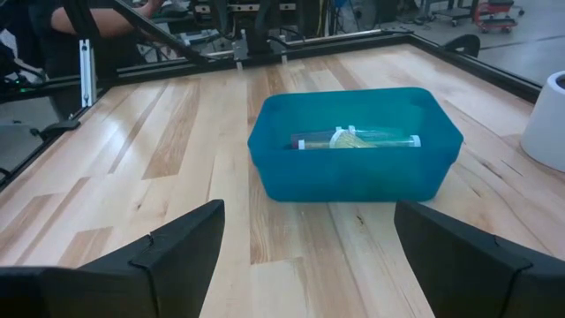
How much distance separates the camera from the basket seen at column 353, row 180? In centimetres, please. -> 26.1 cm
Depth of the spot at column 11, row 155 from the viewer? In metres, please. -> 0.470 m
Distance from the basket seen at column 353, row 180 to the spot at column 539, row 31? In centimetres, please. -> 360.9 cm
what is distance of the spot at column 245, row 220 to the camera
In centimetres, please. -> 28.0 cm
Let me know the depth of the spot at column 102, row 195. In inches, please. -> 13.3 in
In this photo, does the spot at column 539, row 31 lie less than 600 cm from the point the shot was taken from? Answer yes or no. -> yes
